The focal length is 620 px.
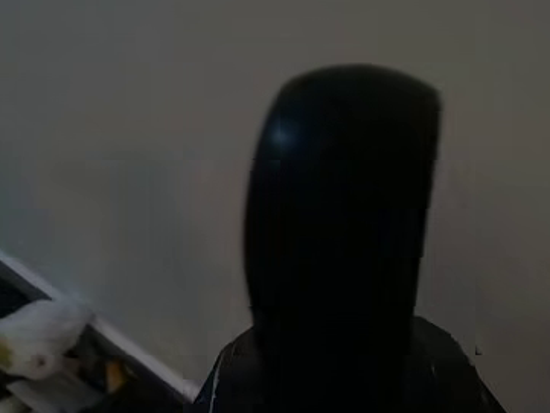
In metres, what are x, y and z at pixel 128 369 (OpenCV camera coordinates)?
(-0.188, 0.211, 0.790)

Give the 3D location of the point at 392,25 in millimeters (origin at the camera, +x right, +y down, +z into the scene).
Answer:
(49, -75, 256)

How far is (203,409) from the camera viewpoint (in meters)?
0.075

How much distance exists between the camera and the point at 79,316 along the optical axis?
2.766 ft

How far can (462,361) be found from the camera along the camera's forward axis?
3.14 inches

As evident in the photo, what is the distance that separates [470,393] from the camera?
7.3 cm

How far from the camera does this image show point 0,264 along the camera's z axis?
1019mm

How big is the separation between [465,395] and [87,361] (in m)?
0.865

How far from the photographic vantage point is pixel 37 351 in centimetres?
79.7

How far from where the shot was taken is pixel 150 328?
0.738 metres

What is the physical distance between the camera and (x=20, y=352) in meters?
0.790

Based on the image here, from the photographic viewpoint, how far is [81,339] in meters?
0.869

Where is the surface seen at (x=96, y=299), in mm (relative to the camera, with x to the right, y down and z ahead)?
(-234, 123, 810)
